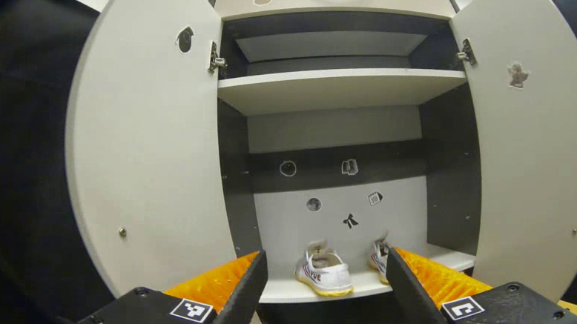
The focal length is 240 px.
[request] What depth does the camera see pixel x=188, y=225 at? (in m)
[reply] 0.238 m
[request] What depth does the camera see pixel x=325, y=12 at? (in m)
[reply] 0.335 m
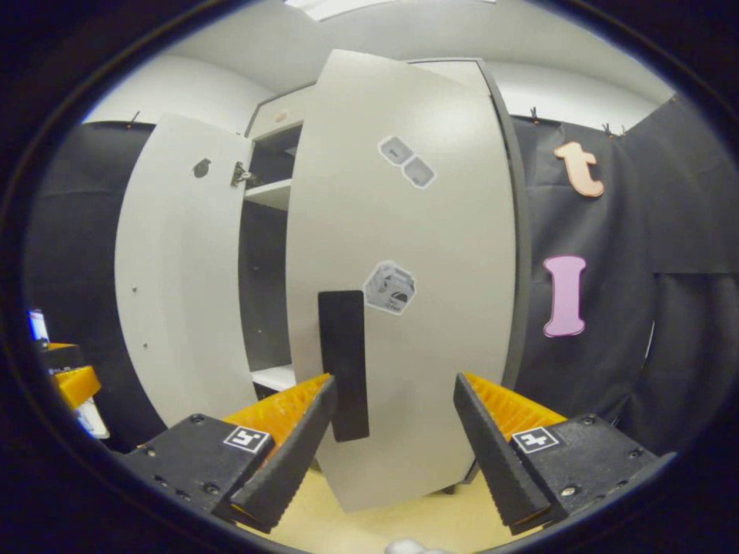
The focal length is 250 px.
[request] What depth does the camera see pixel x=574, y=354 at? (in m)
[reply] 0.623 m
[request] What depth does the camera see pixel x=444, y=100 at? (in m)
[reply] 0.255 m
